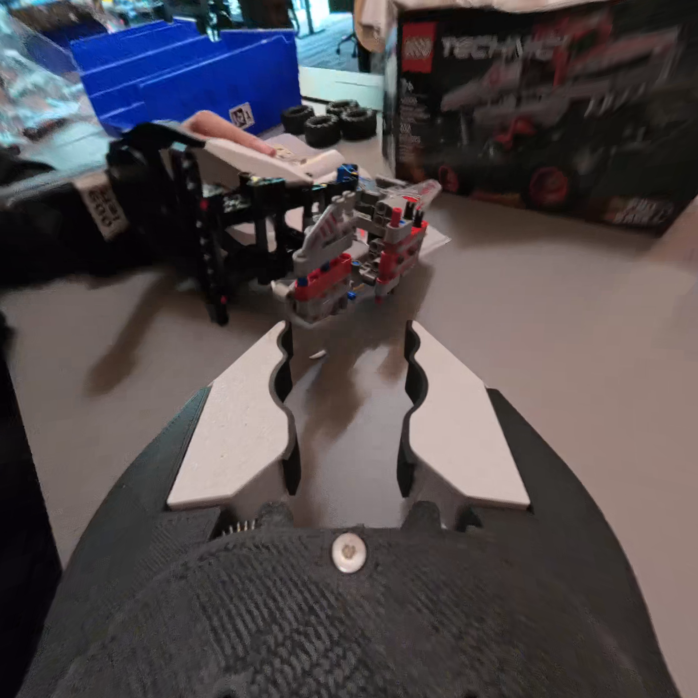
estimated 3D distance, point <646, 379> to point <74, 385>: 40.8 centimeters.
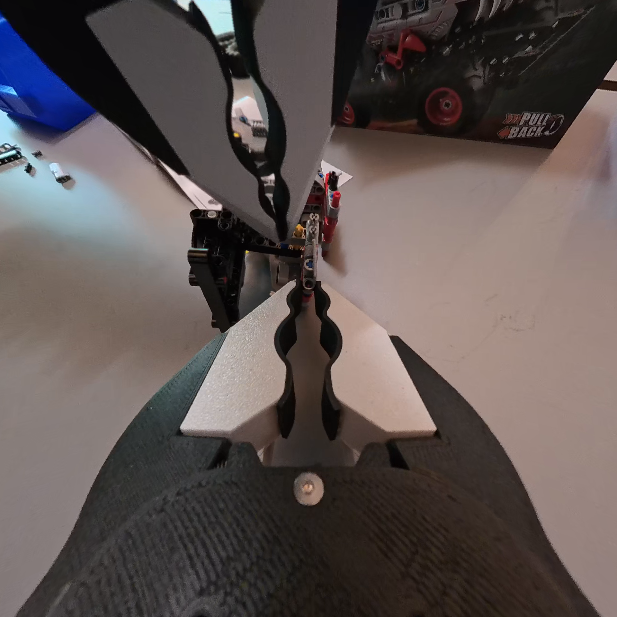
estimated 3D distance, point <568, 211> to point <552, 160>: 6.2 centimeters.
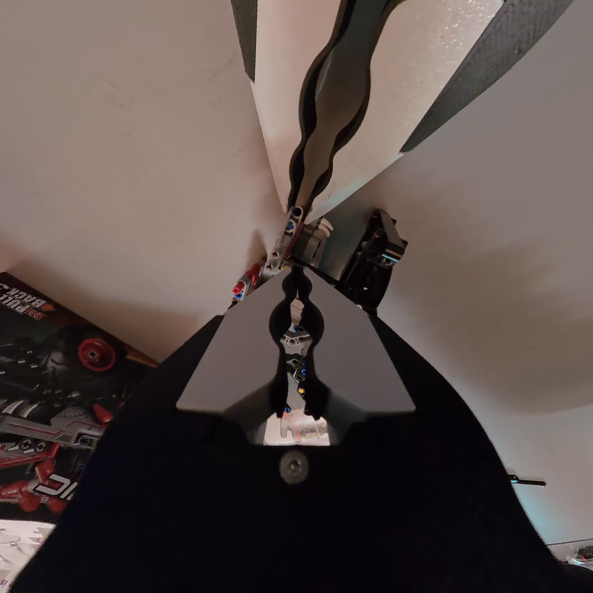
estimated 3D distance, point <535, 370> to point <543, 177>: 20.0 centimeters.
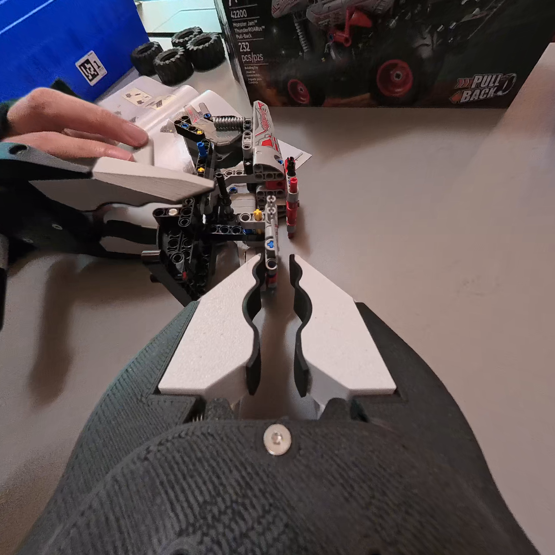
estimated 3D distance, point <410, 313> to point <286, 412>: 10.0 centimeters.
